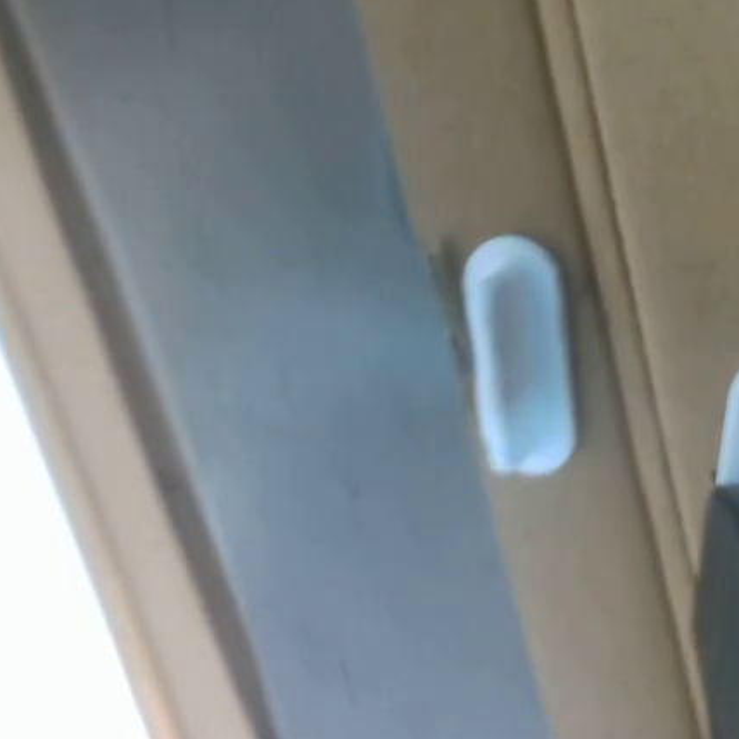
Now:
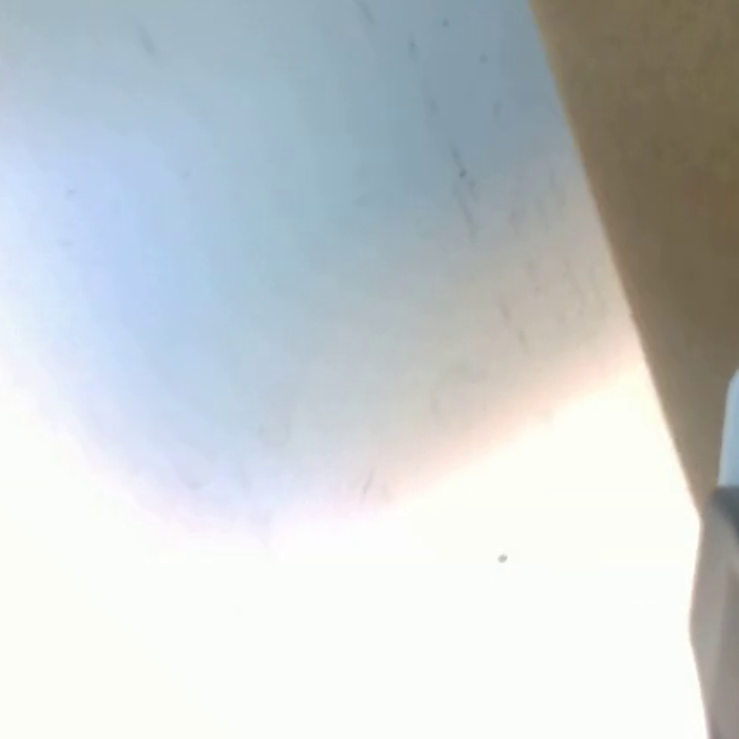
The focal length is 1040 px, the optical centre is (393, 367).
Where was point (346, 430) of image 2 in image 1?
out of view
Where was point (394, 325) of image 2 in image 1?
out of view
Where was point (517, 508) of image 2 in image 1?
out of view
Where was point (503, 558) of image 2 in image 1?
out of view
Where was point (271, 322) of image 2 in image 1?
out of view
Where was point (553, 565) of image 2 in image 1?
out of view
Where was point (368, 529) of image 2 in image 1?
out of view
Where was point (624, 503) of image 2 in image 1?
out of view
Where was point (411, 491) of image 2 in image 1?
out of view
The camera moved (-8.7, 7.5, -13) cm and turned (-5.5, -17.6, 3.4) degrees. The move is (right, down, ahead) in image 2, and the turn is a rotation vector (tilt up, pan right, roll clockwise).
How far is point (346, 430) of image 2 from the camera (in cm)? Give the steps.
Same point in image 1: out of view, so can't triangulate
Depth ≈ 28.7 cm
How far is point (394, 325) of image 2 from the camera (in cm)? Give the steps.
Same point in image 1: out of view, so can't triangulate
Depth ≈ 30.0 cm
